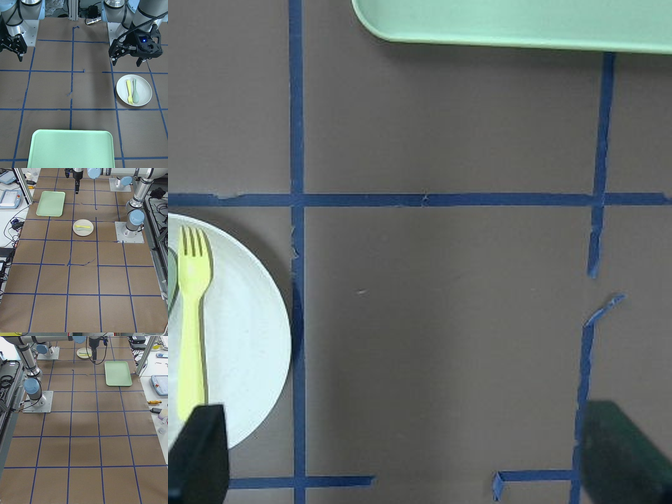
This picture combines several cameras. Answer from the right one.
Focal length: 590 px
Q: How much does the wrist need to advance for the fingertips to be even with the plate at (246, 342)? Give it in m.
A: ~0.297m
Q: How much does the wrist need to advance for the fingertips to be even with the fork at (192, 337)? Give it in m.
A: ~0.282m
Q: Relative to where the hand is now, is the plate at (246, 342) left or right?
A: left
